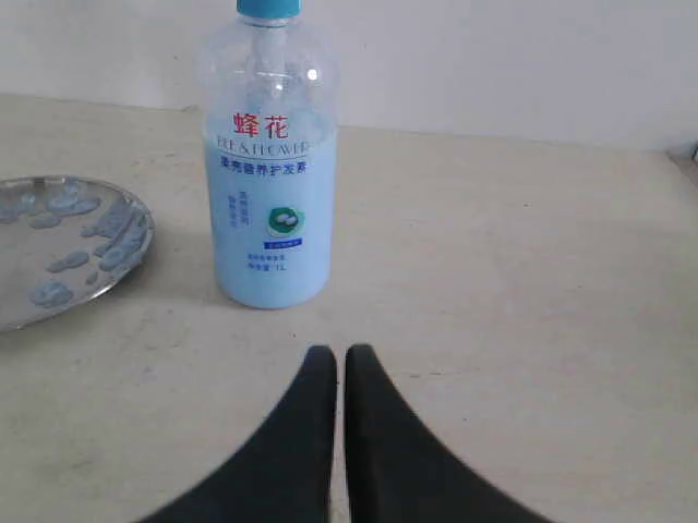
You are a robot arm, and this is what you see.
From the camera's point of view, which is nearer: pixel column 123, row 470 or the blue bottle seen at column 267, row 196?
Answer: pixel column 123, row 470
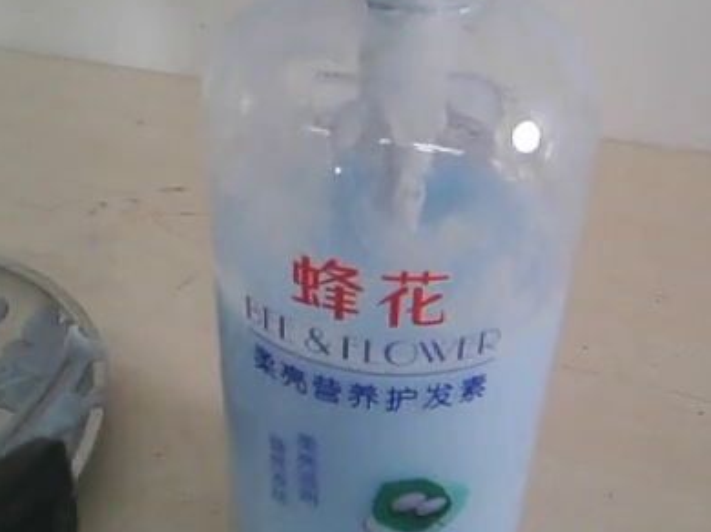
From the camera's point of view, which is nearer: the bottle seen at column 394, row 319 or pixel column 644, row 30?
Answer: bottle seen at column 394, row 319
